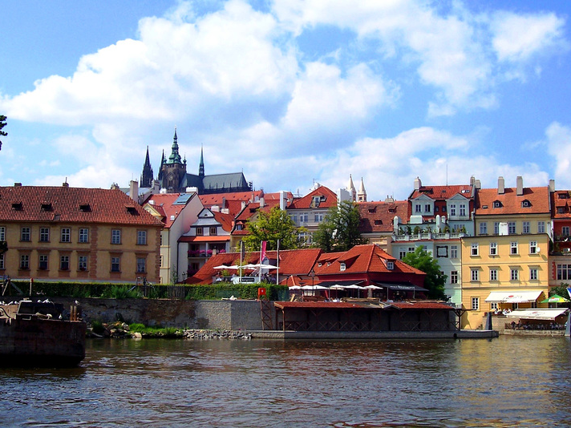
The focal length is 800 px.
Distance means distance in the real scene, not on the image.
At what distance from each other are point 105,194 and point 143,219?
4.44m

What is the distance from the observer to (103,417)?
20859 millimetres

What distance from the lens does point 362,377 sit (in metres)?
31.1

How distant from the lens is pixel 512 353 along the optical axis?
45162mm

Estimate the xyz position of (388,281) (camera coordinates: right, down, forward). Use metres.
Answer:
(9.30, 6.12, 72.10)

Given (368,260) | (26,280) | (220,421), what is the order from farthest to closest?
(368,260) > (26,280) > (220,421)

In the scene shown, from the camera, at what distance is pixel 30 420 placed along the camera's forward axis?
20.1 m

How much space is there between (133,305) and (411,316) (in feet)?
72.9

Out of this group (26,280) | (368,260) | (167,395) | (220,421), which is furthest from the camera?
(368,260)

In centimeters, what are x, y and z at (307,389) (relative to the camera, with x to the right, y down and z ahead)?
(74, 594, 2690)

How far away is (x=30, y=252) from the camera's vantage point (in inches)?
2647

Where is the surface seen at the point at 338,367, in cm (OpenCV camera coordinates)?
(236, 678, 3524)

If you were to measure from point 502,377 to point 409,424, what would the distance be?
12.5 meters

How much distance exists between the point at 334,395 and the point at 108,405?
7248 millimetres

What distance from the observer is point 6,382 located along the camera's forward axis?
2621 centimetres

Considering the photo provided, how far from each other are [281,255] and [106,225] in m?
18.4

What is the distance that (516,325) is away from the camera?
7040cm

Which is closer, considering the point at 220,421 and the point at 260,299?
the point at 220,421

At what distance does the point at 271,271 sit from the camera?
76.5m

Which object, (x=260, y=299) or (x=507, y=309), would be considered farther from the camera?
(x=507, y=309)

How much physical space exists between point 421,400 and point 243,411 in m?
6.01

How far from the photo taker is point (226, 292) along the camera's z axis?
63.4m

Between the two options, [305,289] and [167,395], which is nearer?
[167,395]
